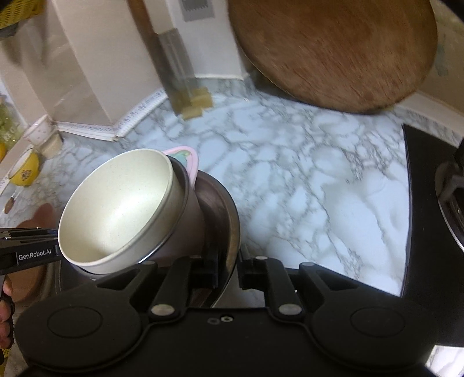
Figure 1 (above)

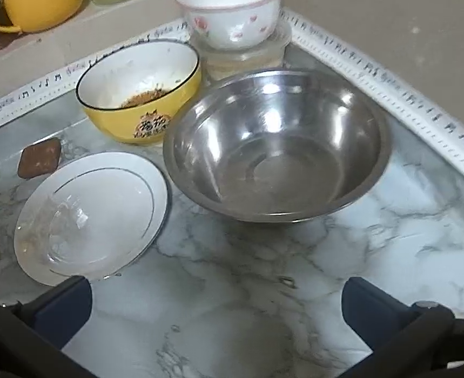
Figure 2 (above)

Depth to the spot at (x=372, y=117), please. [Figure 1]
14 in.
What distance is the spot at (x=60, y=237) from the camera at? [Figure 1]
5 in.
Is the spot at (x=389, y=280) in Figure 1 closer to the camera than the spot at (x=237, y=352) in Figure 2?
Yes.
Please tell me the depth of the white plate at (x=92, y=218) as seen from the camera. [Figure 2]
14 in.
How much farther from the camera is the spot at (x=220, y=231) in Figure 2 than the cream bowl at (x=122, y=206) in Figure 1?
6 in.
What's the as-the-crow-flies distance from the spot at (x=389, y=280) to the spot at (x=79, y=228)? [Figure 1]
12 in.
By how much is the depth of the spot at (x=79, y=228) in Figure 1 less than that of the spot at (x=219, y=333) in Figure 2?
5 in.
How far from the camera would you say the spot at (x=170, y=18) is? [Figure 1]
13 in.
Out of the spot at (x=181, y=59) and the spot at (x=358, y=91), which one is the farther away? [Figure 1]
The spot at (x=181, y=59).
